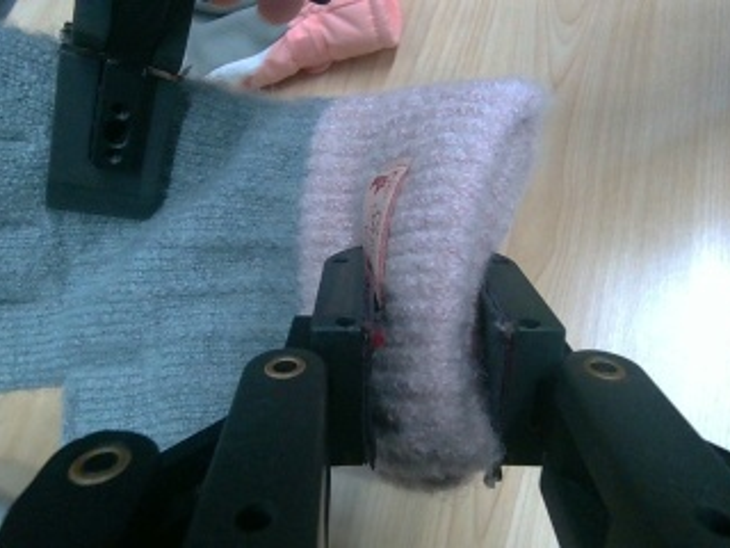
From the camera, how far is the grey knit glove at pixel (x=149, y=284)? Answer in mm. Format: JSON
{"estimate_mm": 123}
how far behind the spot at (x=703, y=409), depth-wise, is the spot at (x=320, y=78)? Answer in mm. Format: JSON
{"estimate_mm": 118}
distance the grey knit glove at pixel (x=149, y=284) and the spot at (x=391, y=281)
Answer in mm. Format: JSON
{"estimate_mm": 66}
